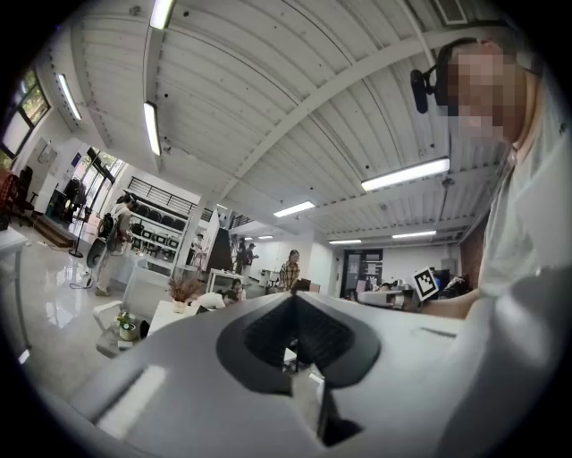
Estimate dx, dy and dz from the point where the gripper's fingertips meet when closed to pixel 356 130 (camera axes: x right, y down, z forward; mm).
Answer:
(841, -1280, 1262)

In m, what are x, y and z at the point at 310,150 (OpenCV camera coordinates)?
(0.333, -1.159, 1.855)

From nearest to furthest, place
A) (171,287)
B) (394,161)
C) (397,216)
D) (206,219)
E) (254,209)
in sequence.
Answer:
(171,287), (394,161), (397,216), (254,209), (206,219)

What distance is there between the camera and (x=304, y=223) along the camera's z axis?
4638 millimetres

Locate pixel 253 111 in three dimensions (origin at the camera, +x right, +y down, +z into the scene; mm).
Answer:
(-445, -1480, 1373)

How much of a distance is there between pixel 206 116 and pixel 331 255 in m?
5.581

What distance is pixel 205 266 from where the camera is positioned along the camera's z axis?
4.857 metres

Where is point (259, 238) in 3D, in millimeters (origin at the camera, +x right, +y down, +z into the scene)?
(-1307, 486, 6038)

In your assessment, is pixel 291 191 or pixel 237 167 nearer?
pixel 237 167

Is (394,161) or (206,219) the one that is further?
(206,219)

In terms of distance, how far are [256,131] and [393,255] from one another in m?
5.891

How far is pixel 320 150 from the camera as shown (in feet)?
5.962

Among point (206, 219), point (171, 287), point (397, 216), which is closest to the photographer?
point (171, 287)

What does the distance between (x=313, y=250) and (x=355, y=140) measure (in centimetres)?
377.8

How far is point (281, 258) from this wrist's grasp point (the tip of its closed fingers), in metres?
5.402

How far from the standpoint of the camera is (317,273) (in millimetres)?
4781

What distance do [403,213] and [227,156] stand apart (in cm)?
417.1

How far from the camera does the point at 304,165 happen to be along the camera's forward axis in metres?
2.165

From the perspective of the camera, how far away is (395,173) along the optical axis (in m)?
1.386

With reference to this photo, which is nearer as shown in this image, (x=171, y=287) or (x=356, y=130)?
(x=171, y=287)

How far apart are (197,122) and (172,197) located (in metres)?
7.429

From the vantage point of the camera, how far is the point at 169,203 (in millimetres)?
6372

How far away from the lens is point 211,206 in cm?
800.0

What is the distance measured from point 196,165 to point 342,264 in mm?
6164

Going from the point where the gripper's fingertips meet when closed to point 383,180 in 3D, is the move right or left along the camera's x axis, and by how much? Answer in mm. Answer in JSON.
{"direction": "right", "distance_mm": 1284}

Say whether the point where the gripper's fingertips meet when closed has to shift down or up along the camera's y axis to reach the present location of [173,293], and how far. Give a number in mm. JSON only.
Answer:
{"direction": "down", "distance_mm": 360}

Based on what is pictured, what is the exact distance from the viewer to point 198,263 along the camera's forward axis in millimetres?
4756
